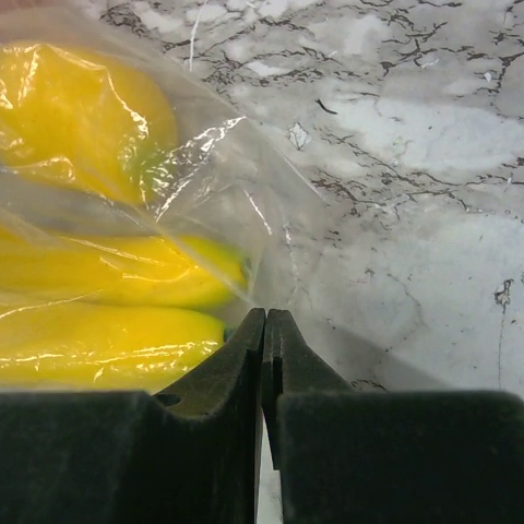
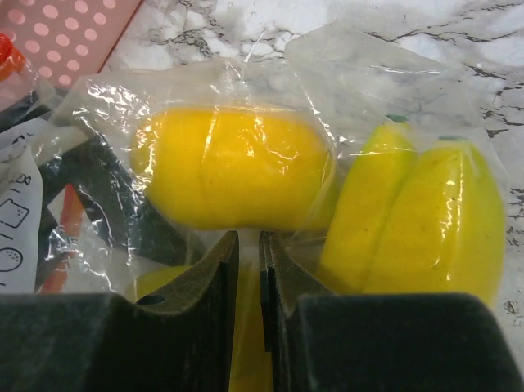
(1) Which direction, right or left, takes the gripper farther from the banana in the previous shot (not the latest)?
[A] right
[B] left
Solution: [A]
